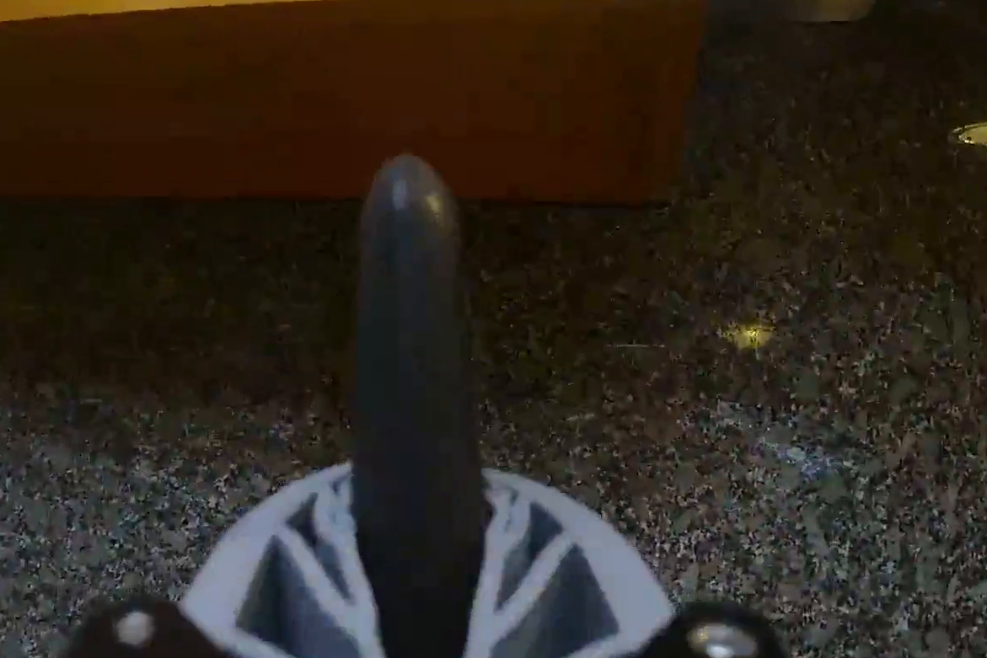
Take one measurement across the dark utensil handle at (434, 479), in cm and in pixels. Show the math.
Real span ≈ 1.7 cm
Opposite edges: (352, 488), (483, 475)
Apparent span = √((483 - 352)² + (488 - 475)²) = 132 px
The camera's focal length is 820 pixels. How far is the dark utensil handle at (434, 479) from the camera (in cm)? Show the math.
Distance from the camera = focal length · real span / apparent span = 820 · 1.7 / 132 = 10.6 cm
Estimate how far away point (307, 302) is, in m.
0.627
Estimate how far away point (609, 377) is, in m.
0.563
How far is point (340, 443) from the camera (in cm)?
59.2
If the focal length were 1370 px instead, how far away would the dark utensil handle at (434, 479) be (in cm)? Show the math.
Distance from the camera = focal length · real span / apparent span = 1370 · 1.7 / 132 = 17.6 cm
